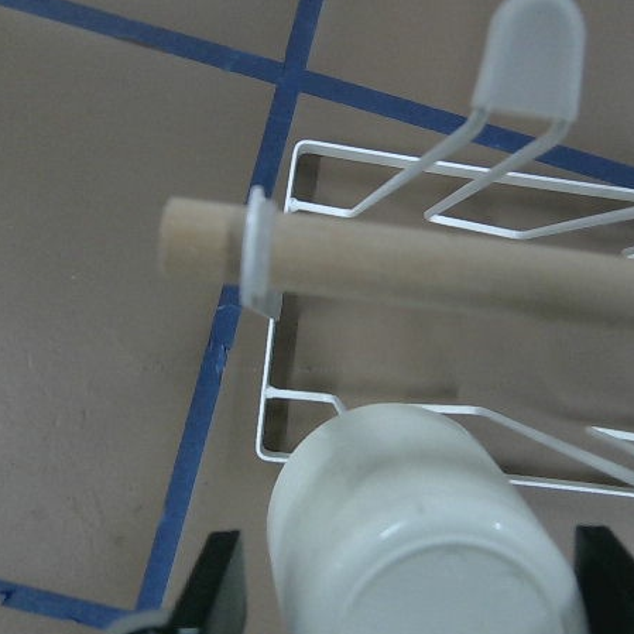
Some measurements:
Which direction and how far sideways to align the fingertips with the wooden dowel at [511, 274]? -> I'd say 0.014 metres right.
